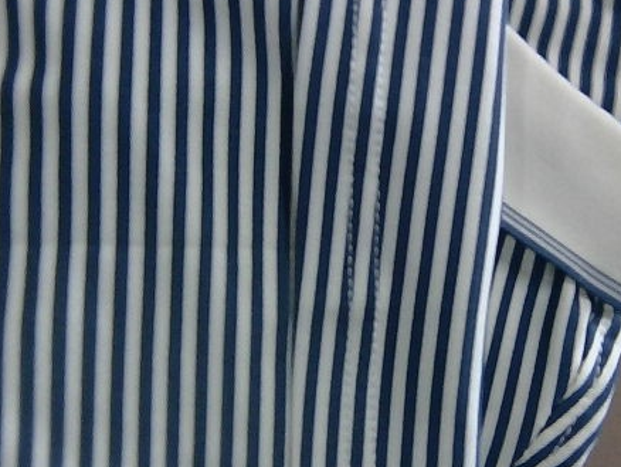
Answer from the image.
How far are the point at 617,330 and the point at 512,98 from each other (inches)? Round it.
around 3 inches
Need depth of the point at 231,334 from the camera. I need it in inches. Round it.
around 6 inches
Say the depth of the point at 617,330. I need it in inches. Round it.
around 7 inches
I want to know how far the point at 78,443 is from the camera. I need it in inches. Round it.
around 6 inches
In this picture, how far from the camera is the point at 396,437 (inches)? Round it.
around 6 inches
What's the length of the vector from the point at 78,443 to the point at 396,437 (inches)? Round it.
around 3 inches
